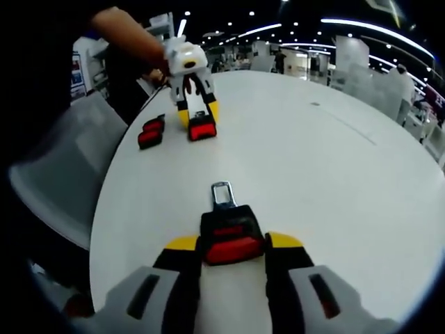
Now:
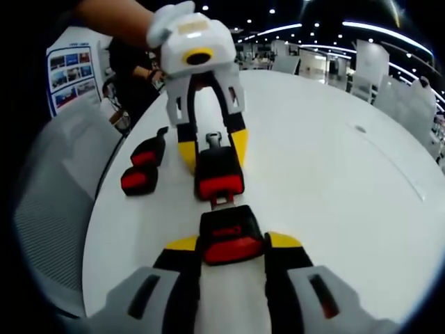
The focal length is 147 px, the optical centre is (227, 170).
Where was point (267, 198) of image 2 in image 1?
[231, 136]
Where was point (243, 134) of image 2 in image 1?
[215, 104]
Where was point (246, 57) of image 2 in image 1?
[227, 59]
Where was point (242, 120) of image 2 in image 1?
[214, 97]
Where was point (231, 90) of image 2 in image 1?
[206, 82]
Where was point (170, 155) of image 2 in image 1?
[169, 126]
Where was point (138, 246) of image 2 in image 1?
[150, 169]
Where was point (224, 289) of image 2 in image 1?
[206, 175]
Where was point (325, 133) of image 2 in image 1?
[280, 107]
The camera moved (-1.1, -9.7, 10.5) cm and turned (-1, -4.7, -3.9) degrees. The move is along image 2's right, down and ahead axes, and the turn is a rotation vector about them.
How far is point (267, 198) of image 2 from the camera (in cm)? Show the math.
Match in image 1: (231, 136)
Lens distortion: small
With the camera's turn undone = (231, 136) rotated by (1, 4.7, 3.9) degrees = (246, 134)
Disparity in y = 134 − 198 = -64 px
Pixels from centre = 134 − 170 = -36 px
Depth = (focal length × move down − pixels from centre × move ahead) / disparity = (147 × (-9.7) − (-36) × 10.5) / (-64) = (-1425.9 − (-378)) / (-64) = -1047.9 / (-64) = 16.4 cm
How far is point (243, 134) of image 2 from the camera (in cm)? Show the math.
Match in image 1: (215, 104)
Lens distortion: too large to triangulate
Depth by eye ≈ 17.7 cm
